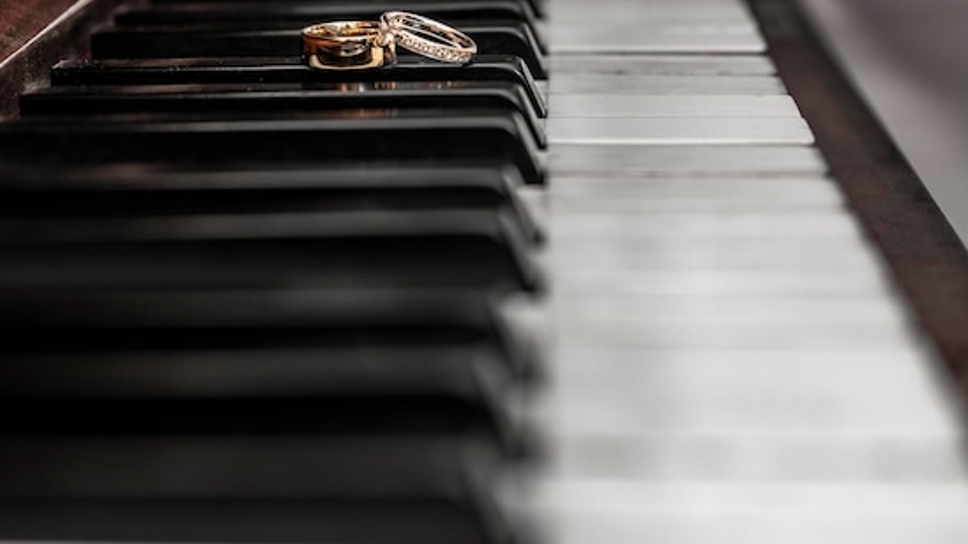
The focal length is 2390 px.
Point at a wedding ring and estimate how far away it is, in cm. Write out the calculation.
Pixel: (347, 46)
Endpoints: (301, 43), (394, 46)
Span in pixels = √((394 − 301)² + (46 − 43)²) = 93 px
True span ≈ 1.8 cm
Distance from the camera = focal length × true span / span in pixels = 2390 × 1.8 / 93 = 46.3 cm
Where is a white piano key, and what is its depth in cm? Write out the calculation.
Pixel: (748, 391)
Endpoints: (557, 387), (949, 398)
Span in pixels = √((949 − 557)² + (398 − 387)²) = 392 px
True span ≈ 5.3 cm
Distance from the camera = focal length × true span / span in pixels = 2390 × 5.3 / 392 = 32.3 cm
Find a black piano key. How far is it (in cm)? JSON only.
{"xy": [216, 195], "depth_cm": 37.2}
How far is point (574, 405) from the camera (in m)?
0.32
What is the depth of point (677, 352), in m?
0.33
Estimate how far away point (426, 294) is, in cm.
33.6
